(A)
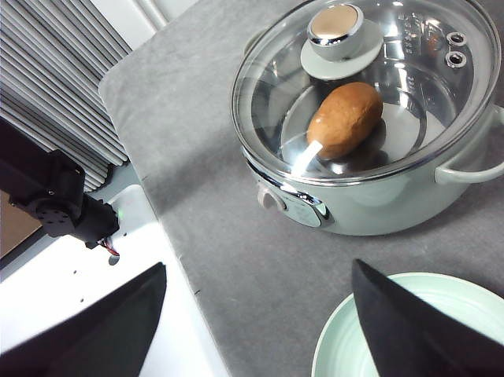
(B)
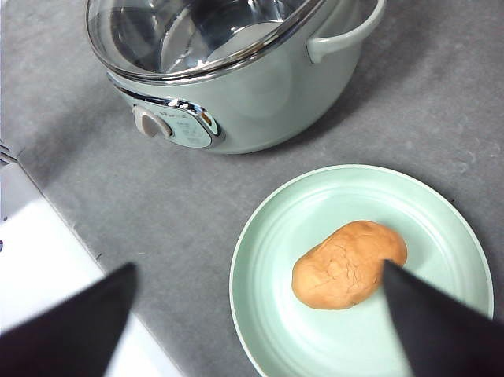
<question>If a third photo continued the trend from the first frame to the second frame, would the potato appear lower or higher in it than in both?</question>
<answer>lower</answer>
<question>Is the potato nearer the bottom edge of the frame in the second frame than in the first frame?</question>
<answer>yes</answer>
